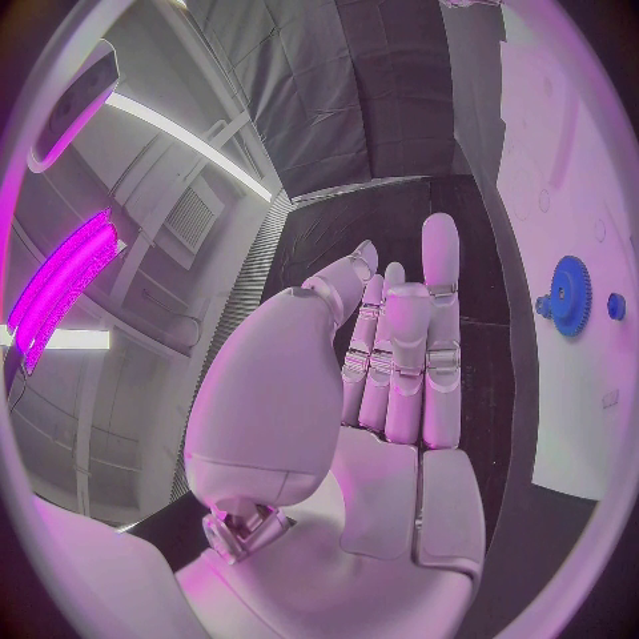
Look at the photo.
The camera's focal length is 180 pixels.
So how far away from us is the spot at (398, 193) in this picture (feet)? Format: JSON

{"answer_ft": 3.0}

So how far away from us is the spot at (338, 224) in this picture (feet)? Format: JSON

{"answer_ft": 3.4}

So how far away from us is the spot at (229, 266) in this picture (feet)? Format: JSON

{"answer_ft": 5.0}

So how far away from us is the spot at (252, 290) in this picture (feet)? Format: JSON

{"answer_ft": 3.9}

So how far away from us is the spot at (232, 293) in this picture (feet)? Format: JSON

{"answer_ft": 4.3}

